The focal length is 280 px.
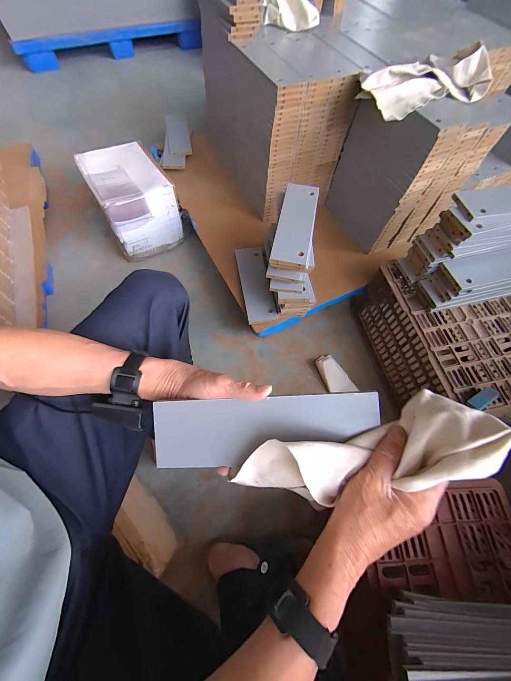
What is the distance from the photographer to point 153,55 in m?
1.69

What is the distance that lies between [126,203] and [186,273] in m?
0.28

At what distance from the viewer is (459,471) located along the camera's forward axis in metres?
0.24

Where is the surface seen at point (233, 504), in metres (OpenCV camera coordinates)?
(-0.056, 0.414, 0.703)

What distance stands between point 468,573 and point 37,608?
0.62 metres

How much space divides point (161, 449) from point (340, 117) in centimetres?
90.7

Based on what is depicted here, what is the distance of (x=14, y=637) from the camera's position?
20.6 cm

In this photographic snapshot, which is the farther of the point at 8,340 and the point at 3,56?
the point at 3,56

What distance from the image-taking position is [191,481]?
72.2 centimetres

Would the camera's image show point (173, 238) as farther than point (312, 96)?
Yes

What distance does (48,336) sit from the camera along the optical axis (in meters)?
0.35

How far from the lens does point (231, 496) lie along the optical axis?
70.8cm

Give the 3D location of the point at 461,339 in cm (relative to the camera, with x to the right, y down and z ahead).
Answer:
(49.4, -0.3, 66.9)

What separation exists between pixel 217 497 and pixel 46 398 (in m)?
0.50

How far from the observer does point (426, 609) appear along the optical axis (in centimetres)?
40.3

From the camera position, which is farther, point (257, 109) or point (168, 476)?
point (257, 109)

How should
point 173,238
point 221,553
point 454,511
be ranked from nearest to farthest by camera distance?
point 454,511 < point 221,553 < point 173,238

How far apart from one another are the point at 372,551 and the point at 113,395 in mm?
341

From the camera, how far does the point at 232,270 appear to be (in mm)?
885

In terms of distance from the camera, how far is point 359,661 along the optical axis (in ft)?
1.41

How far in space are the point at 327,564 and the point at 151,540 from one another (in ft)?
1.23

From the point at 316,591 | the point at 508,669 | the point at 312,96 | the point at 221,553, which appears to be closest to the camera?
the point at 316,591

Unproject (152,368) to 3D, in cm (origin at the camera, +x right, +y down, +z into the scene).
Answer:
(-13.5, 3.7, 36.6)
